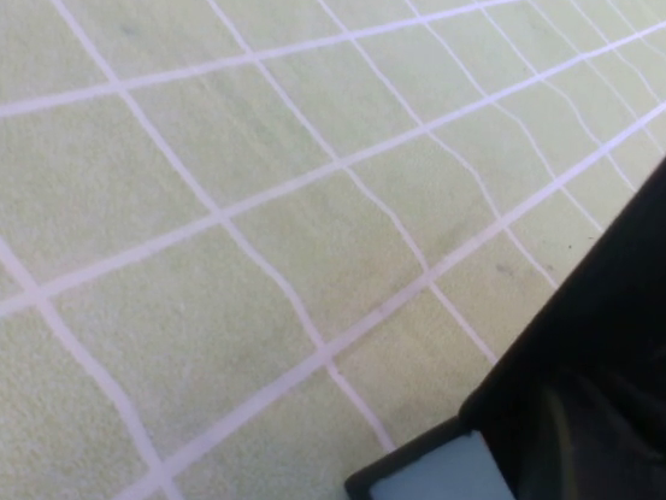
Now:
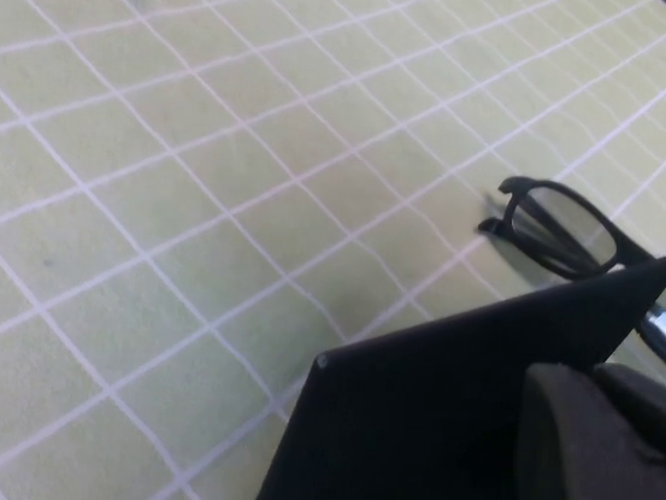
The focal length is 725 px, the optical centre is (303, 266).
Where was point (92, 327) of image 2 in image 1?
[191, 126]
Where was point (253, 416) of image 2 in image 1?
[406, 285]
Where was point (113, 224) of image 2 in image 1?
[211, 5]
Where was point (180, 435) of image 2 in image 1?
[318, 292]
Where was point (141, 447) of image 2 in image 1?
[269, 299]
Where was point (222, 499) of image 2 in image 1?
[379, 388]
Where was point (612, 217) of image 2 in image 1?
out of view
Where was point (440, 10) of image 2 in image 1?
out of view
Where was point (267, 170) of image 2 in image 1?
out of view
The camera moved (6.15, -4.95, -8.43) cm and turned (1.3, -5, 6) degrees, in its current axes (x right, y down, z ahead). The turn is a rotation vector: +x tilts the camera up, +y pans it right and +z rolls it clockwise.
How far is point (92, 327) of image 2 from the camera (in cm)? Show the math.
Same point in image 1: (191, 126)
Lens distortion: small
Without the rotation = (191, 126) rotated by (-1.3, 5, -6) degrees = (242, 153)
Shift in y = 153 - 327 = -174 px
Pixels from centre = 153 - 266 = -113 px
Depth = (focal length * move down - pixels from centre * move ahead) / shift = (725 * (-4.95) - (-113) * (-8.43)) / (-174) = (-3588.75 - 952.59) / (-174) = -4541.34 / (-174) = 26.1 cm
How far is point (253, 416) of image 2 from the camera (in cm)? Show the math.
Same point in image 1: (406, 285)
Lens distortion: small
Without the rotation = (406, 285) rotated by (-1.3, 5, -6) degrees = (474, 287)
Shift in x = 474 - 253 = 221 px
Pixels from centre = 474 - 303 = 171 px
Depth = (focal length * move right - pixels from centre * move ahead) / shift = (725 * 6.15 - 171 * (-8.43)) / 221 = (4458.75 - (-1441.53)) / 221 = 5900.28 / 221 = 26.7 cm
